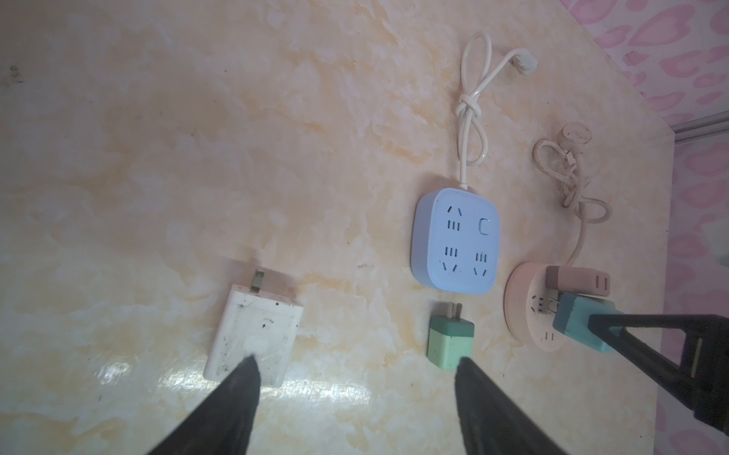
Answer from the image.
1. Which way would a fan aimed from the small green plug seen at (450, 338) at the white plug seen at (256, 322) push the air, right or left as seen by the camera?
Left.
2. Which direction would be a mistaken instruction for sliding from the small green plug seen at (450, 338) over to the white plug seen at (256, 322) in this image, right or left?
Right.
